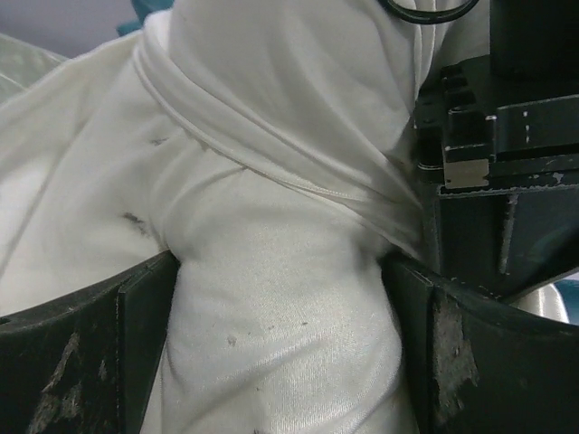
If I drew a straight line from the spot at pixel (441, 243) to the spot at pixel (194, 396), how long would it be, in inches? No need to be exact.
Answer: A string stretched from the spot at pixel (441, 243) to the spot at pixel (194, 396) would measure 4 inches.
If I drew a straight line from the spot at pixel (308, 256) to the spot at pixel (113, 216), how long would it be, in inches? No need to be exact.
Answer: A string stretched from the spot at pixel (308, 256) to the spot at pixel (113, 216) would measure 3 inches.
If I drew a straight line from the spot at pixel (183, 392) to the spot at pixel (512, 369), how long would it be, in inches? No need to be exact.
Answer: A string stretched from the spot at pixel (183, 392) to the spot at pixel (512, 369) would measure 3 inches.
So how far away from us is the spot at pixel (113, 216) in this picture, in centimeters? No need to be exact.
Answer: The range from the camera to the spot at pixel (113, 216) is 14 centimeters.
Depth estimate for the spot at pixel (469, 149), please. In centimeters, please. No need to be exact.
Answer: The spot at pixel (469, 149) lies at roughly 8 centimeters from the camera.
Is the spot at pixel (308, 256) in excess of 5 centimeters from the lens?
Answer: Yes.
